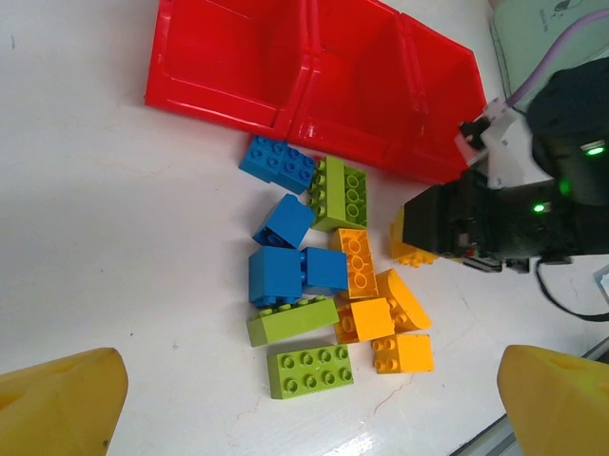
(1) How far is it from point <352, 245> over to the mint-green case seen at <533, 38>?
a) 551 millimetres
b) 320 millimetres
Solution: a
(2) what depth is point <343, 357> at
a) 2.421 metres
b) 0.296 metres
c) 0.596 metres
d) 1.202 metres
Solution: b
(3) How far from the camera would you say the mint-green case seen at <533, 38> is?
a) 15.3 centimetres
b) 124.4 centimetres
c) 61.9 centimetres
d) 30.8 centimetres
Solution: c
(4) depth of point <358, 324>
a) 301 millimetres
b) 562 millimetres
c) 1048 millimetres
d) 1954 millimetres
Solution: a
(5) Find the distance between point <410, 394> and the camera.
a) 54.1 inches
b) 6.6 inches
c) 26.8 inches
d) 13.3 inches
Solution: d
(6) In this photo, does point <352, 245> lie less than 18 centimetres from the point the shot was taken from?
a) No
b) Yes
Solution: a
